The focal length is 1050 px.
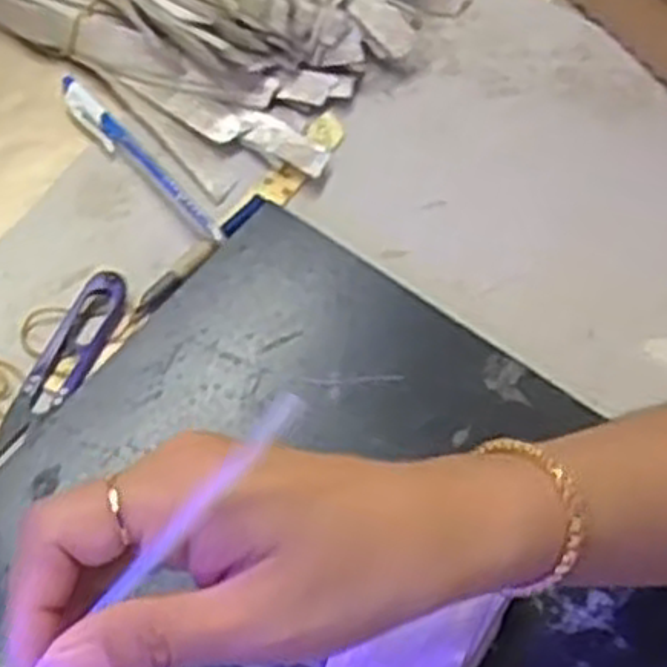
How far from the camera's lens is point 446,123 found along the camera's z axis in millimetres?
561

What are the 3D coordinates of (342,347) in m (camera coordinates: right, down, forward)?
(0.003, 0.007, 0.459)

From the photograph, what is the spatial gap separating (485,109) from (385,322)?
159mm

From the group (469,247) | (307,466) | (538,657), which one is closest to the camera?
(307,466)

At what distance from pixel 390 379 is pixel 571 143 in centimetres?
18.4

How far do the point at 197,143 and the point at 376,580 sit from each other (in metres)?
0.318

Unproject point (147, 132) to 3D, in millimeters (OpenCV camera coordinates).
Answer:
(-94, -100, 534)

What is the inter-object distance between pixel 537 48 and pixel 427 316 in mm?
197

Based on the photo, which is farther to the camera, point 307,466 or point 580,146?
point 580,146

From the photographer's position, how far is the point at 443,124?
56.1 centimetres

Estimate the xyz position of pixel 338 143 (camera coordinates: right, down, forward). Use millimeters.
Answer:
(1, -94, 541)

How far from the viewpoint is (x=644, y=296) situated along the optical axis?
51.2cm

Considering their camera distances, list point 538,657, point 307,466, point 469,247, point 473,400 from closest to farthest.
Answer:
point 307,466 < point 538,657 < point 473,400 < point 469,247

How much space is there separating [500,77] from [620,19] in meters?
0.075

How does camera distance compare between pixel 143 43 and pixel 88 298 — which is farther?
pixel 143 43

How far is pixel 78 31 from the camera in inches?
21.26

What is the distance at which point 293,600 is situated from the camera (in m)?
0.255

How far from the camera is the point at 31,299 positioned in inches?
18.95

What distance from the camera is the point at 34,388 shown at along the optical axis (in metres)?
0.452

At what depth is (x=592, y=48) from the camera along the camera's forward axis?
1.952 feet

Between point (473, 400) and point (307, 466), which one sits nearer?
point (307, 466)

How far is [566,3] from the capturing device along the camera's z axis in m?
0.611

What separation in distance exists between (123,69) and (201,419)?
0.676ft
